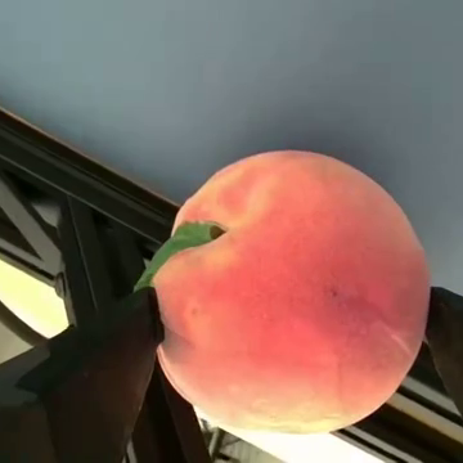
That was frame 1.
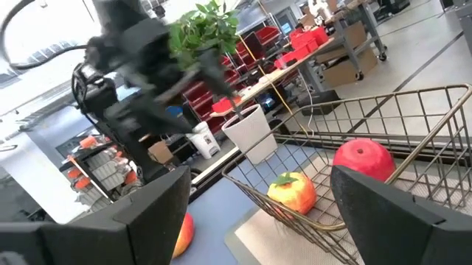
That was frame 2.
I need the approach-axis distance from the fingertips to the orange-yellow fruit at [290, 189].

It's 22.1 centimeters.

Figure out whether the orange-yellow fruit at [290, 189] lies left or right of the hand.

Right for the orange-yellow fruit at [290, 189].

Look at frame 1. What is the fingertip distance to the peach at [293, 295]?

That's about 1.9 centimeters.

